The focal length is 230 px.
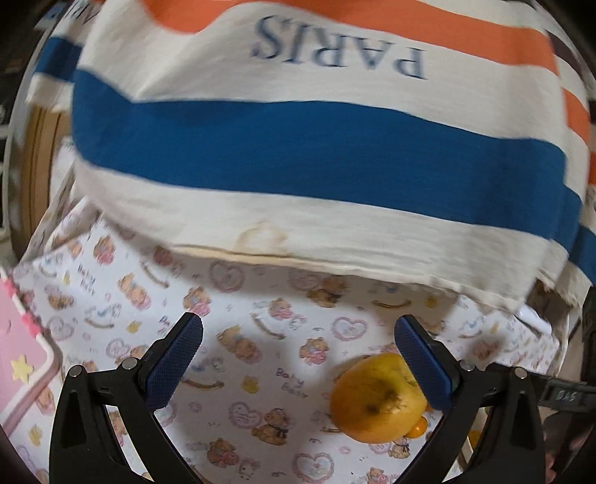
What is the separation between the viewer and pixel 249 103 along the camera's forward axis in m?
0.125

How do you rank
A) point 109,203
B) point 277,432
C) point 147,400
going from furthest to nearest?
point 277,432, point 109,203, point 147,400

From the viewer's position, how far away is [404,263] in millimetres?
132

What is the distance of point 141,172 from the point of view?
117 mm

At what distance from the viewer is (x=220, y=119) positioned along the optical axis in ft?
0.416

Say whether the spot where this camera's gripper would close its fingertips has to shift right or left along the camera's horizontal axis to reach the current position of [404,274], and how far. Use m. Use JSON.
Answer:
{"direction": "right", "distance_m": 0.068}

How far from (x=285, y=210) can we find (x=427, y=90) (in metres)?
0.129

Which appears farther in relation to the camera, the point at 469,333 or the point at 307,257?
the point at 469,333

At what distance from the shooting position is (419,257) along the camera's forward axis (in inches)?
5.09

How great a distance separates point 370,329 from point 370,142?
0.582 feet

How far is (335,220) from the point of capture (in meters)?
0.132

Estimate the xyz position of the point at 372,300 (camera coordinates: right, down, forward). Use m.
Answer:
(0.071, 0.049, 0.204)

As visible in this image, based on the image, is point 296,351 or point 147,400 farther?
point 296,351

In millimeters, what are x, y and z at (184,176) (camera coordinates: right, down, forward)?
(-73, -47, 129)

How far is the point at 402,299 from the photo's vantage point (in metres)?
0.200

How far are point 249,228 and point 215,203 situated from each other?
1.07 inches

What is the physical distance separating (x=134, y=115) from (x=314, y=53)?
0.444ft

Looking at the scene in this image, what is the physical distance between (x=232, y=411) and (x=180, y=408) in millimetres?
44

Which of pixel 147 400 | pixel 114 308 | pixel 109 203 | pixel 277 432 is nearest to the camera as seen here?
pixel 147 400

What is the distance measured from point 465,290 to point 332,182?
0.106m

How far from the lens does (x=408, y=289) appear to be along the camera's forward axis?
19.6cm

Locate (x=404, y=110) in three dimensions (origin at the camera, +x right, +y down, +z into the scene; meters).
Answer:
(0.068, -0.088, 0.114)

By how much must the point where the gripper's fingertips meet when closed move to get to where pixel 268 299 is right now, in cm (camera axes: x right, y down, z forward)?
(-2.7, 1.4, 8.5)

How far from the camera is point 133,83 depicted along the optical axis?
10.3 cm

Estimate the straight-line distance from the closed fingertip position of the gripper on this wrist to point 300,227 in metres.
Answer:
0.047

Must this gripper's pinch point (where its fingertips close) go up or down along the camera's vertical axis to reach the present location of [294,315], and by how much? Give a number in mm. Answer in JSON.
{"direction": "down", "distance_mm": 32}

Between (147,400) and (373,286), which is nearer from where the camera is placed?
(147,400)
